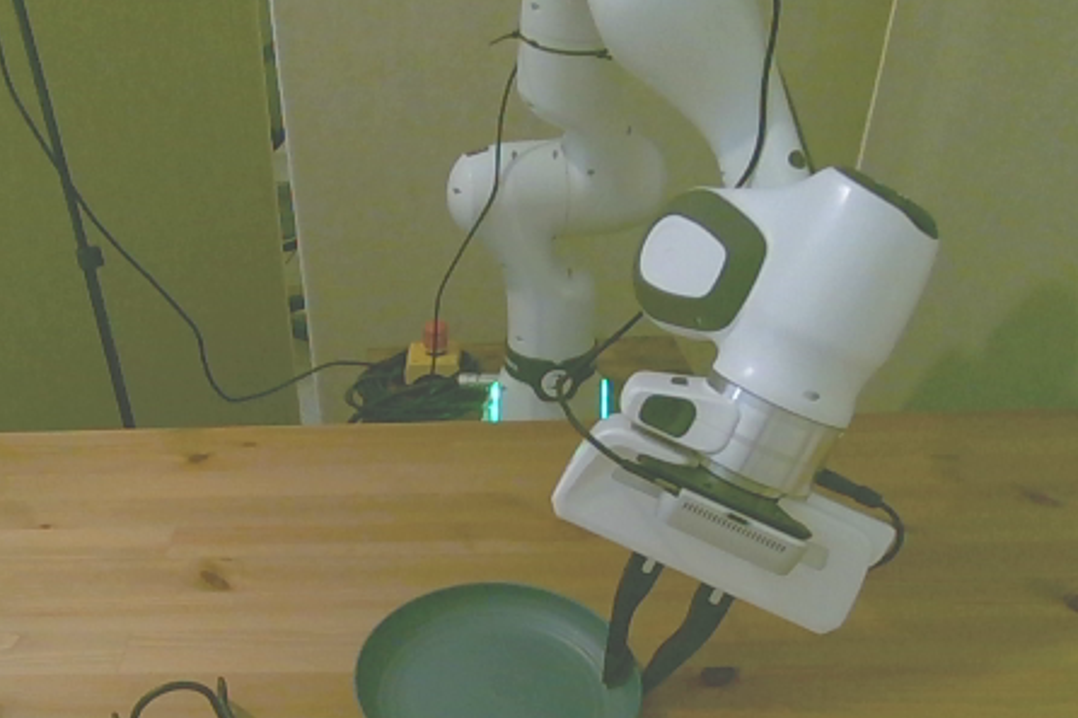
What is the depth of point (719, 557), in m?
0.588
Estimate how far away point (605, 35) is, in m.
0.671
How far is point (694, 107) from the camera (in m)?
0.690
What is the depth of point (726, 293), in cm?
54.5
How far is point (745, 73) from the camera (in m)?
0.658
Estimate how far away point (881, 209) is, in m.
0.495
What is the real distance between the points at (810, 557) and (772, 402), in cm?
10.9
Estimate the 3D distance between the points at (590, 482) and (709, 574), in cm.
9.5
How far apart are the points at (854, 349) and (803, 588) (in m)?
0.155
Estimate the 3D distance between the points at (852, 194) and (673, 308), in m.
0.115
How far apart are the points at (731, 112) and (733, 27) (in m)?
0.059
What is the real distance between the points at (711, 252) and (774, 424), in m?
0.109
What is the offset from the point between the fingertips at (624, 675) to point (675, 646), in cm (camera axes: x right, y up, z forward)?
2.8, 2.5, -2.8
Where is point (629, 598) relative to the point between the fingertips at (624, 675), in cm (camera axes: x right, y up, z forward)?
-0.4, 5.7, -2.9
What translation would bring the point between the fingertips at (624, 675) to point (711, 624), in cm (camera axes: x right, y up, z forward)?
4.8, 4.1, -3.8
